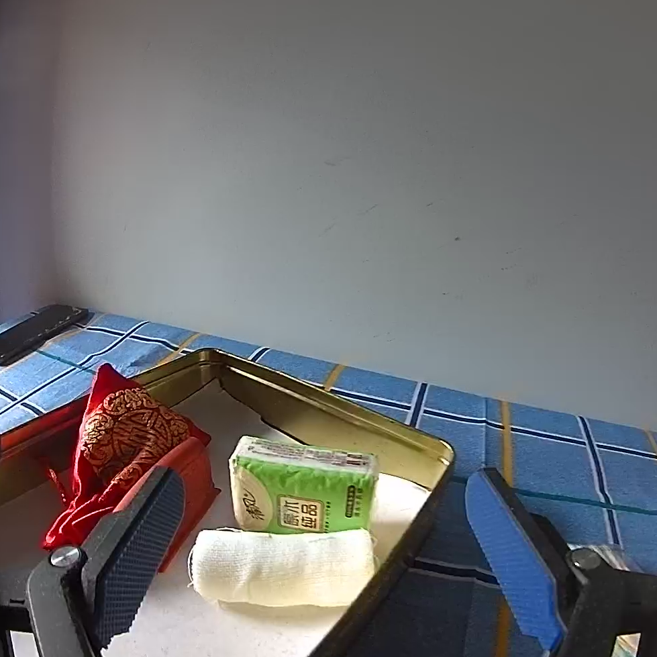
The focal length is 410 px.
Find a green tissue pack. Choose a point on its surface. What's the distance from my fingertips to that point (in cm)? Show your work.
Where the fingertips would meet: pixel (327, 473), depth ≈ 12.9 cm
Green tissue pack: pixel (286, 486), depth ≈ 18.0 cm
Ahead = object depth − fingertip depth = 18.0 − 12.9 = 5.1 cm
Right of the fingertips ≈ -1.8 cm
Down from the fingertips ≈ 2.1 cm
Distance = √(ahead² + right² + down²) = √(5.1² + (-1.8)² + 2.1²) = 5.8 cm
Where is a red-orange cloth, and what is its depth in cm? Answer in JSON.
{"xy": [126, 429], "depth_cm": 20.5}
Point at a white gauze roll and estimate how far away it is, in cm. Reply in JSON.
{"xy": [231, 565], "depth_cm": 15.3}
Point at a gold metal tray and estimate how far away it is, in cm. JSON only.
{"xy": [302, 411], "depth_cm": 26.6}
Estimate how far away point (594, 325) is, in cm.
30.0
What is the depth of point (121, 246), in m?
0.438
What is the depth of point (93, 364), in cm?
36.4
